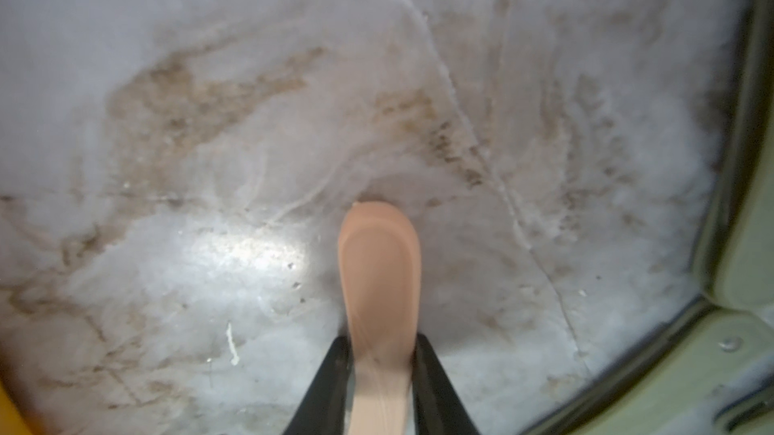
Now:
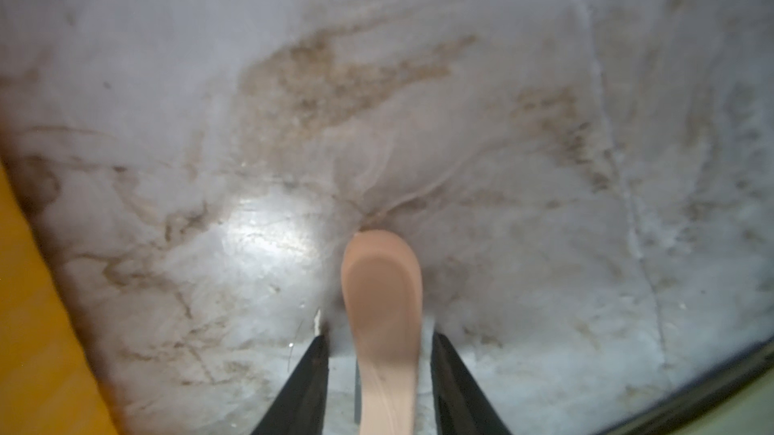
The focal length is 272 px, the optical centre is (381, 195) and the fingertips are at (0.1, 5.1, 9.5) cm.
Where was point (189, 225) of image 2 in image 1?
[85, 248]
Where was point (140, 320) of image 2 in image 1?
[55, 347]
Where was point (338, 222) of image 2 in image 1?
[230, 235]
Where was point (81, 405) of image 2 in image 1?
out of view
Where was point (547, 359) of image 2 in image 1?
[463, 355]
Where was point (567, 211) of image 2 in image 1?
[448, 208]
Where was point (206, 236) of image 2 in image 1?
[103, 258]
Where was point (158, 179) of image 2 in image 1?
[46, 205]
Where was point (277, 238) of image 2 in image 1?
[173, 255]
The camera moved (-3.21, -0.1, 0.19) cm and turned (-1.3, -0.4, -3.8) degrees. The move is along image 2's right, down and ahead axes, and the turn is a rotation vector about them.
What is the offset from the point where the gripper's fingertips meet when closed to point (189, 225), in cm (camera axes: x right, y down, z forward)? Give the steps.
Same point in image 1: (85, 248)
Lens distortion: small
Without the rotation = (85, 248) rotated by (1.3, 0.4, 3.8) degrees = (87, 222)
Disparity in x = 87 − 189 = -102 px
Pixels from centre = 87 − 381 = -294 px
Depth = (focal length × move right − pixels from centre × move ahead) / disparity = (272 × (-3.21) − (-294) × 0.19) / (-102) = (-873.12 − (-55.86)) / (-102) = -817.26 / (-102) = 8.0 cm
Right of the camera = (x − centre x) × depth / focal length = (189 − 381) × 8.0 / 272 = -5.6 cm
Down from the camera = (y − centre y) × depth / focal length = (225 − 195) × 8.0 / 272 = 0.9 cm
From the fingertips = (right, down, depth) − fingertips = (-5.6, 0.9, 8.0) − (0.1, 5.1, 9.5) = (-5.7, -4.2, -1.5) cm
Would closing now pinch that exact spot? no
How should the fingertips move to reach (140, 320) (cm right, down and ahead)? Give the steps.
Same point in image 1: (55, 347)
Lens distortion: small
Without the rotation = (55, 347) rotated by (1.3, 0.4, 3.8) degrees = (54, 316)
Disparity in x = 54 − 140 = -86 px
Pixels from centre = 54 − 381 = -327 px
Depth = (focal length × move right − pixels from centre × move ahead) / disparity = (272 × (-3.21) − (-327) × 0.19) / (-86) = (-873.12 − (-62.13)) / (-86) = -810.99 / (-86) = 9.4 cm
Right of the camera ≈ -8.3 cm
Down from the camera ≈ 4.1 cm
From the fingertips = (right, down, depth) − fingertips = (-8.3, 4.1, 9.4) − (0.1, 5.1, 9.5) = (-8.4, -1.0, -0.1) cm
Would closing now pinch that exact spot? no
